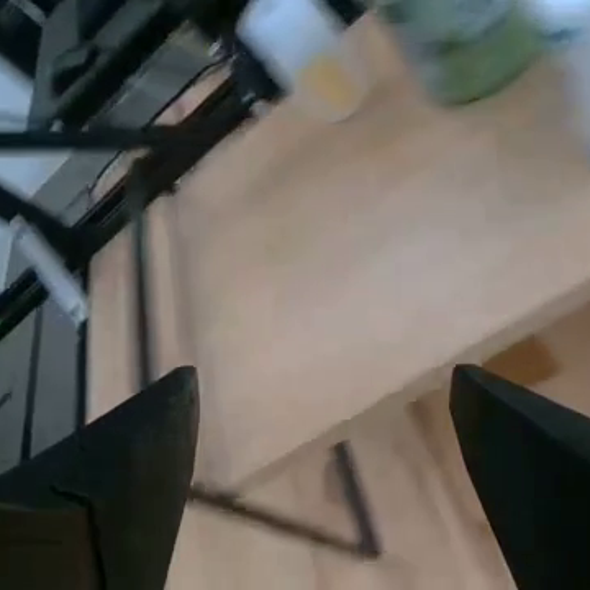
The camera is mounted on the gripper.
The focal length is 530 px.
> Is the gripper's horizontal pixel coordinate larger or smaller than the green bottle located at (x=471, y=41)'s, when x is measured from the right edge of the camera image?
larger
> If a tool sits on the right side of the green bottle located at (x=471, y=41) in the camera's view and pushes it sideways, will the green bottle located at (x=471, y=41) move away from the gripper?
no
